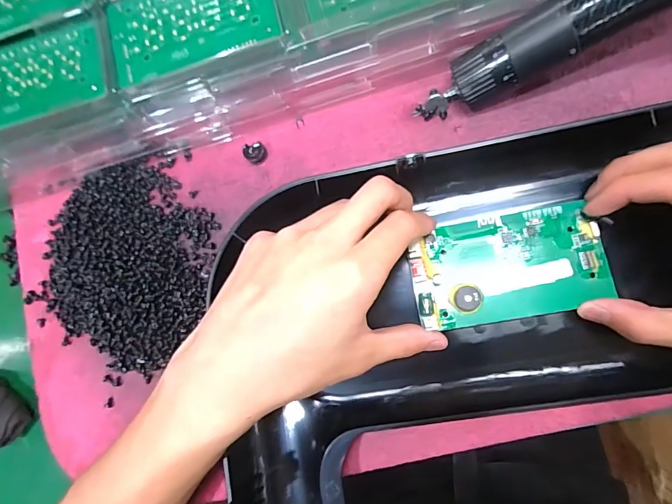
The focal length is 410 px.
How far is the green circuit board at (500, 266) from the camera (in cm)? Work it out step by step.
Edges: (412, 281), (604, 250)
True size ≈ 11.1 cm
Size in pixels = sqrt((604 - 412)^2 + (281 - 250)^2) = 194 px
Depth = focal length * true size / size in pixels = 410 * 11.1 / 194 = 23.5 cm
